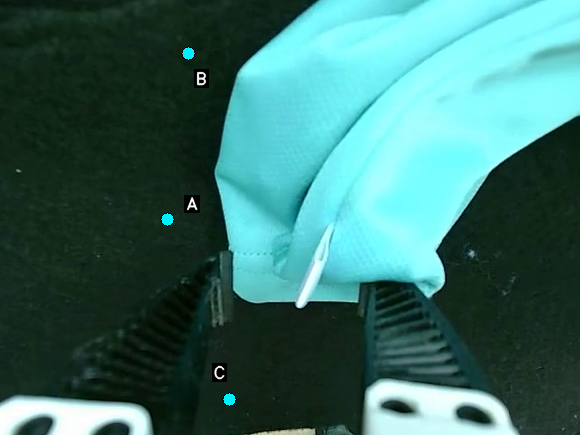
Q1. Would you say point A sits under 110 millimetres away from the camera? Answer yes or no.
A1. no

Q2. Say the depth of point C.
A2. 215 millimetres

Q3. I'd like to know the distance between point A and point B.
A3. 58 millimetres

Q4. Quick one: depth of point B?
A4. 133 millimetres

